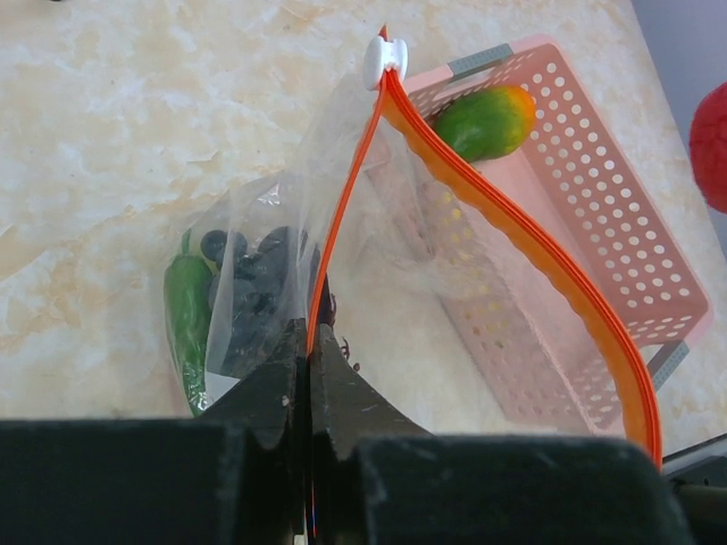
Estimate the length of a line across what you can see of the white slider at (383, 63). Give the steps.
Physical span: about 1.3 cm
Opposite edges: (364, 63), (407, 63)
Span in the image = 407 - 364 = 43 px
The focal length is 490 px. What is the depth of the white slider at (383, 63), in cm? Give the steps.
Depth = focal length * physical span / span in the image = 490 * 1.3 / 43 = 14.8 cm
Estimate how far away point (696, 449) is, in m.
0.496
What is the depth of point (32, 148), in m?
0.321
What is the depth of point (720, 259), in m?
0.608
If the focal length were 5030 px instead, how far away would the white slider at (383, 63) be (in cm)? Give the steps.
Depth = focal length * physical span / span in the image = 5030 * 1.3 / 43 = 152.1 cm
